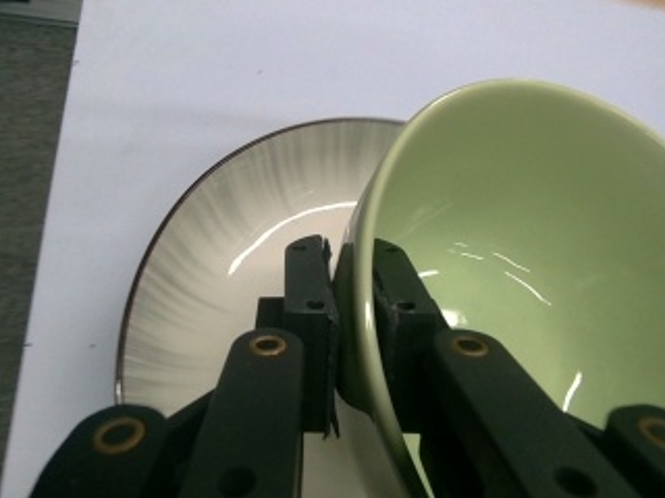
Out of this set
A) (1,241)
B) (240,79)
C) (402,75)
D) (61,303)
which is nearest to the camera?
(61,303)

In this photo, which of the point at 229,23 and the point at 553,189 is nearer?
the point at 553,189

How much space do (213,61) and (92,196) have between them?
0.293 feet

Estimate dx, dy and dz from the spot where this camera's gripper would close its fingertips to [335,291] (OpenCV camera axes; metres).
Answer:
(0.000, 0.002, -0.024)

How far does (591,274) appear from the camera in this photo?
0.133 metres

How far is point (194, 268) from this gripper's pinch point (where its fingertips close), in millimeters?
51

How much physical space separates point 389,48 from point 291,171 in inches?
4.94

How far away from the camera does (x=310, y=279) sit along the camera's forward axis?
0.086 m

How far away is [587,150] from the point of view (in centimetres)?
10.9

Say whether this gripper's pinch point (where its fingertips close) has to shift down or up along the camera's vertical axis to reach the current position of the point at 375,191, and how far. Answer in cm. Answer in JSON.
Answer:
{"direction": "up", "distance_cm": 1.7}

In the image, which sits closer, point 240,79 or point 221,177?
point 221,177

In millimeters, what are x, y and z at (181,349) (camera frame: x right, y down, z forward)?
(-45, 30, 131)

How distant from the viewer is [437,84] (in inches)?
9.65

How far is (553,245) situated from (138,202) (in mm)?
139

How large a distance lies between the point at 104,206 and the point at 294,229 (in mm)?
69

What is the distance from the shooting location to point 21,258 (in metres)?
0.702

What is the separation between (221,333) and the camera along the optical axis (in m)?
0.142

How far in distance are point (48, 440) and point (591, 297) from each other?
15.9 cm

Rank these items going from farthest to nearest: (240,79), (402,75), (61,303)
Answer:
1. (402,75)
2. (240,79)
3. (61,303)

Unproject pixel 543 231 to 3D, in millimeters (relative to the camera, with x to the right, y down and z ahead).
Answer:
(61, -5, 137)

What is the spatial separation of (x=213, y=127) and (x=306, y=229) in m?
0.063

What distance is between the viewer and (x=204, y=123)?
7.34 inches

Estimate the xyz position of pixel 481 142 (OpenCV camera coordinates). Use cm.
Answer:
(3.3, -2.4, 10.5)

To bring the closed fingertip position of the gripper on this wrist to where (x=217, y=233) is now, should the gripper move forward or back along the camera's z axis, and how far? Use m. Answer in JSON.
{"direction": "forward", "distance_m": 0.033}

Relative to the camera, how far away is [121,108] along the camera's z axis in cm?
17.7

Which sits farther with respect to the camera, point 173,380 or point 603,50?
point 603,50

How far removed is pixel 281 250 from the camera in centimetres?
16.1
